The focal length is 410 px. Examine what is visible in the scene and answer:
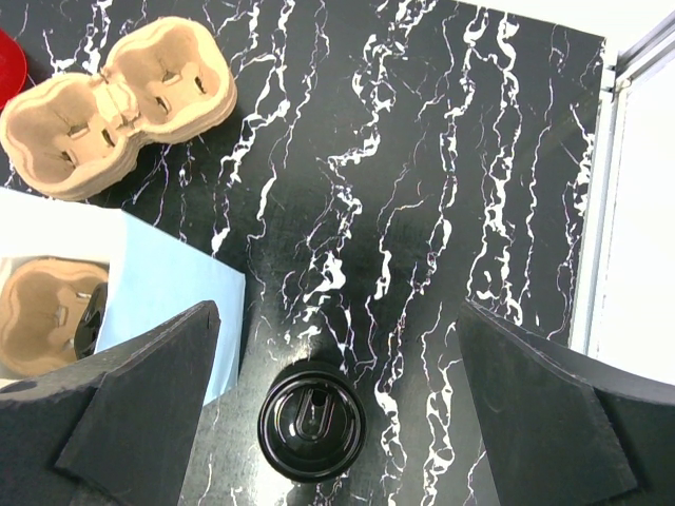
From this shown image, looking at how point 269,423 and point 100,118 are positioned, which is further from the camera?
point 100,118

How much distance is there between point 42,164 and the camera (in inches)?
15.06

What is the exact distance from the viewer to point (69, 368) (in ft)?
0.289

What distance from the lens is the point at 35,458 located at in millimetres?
61

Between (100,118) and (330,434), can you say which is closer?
(330,434)

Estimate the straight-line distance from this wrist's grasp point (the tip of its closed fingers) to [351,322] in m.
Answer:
0.282

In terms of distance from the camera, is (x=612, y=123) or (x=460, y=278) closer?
(x=460, y=278)

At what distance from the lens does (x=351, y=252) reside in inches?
17.27

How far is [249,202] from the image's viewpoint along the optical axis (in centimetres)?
44.2

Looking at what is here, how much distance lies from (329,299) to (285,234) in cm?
8.3

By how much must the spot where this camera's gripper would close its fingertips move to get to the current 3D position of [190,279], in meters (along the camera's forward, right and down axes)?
(0.101, -0.090, -0.006)

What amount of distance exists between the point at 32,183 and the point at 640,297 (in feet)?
1.964

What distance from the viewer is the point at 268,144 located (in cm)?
45.3

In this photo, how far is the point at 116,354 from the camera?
0.314 feet

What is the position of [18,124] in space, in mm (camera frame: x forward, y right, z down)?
(381, -301, -124)

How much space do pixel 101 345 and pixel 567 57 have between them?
0.558 meters

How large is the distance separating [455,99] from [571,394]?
1.485 ft

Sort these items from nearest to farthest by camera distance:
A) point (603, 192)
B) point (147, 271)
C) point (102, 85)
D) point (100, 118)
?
point (147, 271)
point (102, 85)
point (100, 118)
point (603, 192)

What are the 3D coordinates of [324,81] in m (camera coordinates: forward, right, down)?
(0.467, -0.020, -0.199)

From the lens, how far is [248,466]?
1.320 feet

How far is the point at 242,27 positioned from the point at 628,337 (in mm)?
541

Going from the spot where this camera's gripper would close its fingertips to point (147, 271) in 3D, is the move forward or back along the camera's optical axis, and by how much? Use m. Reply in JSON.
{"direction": "forward", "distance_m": 0.038}

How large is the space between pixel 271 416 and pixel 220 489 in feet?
0.416

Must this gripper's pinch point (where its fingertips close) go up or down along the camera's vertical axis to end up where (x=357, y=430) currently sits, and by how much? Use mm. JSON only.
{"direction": "down", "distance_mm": 122}

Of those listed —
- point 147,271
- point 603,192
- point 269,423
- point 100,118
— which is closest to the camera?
point 147,271

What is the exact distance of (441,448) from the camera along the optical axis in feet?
1.353

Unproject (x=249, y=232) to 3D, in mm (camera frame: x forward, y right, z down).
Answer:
(437, -97, -26)
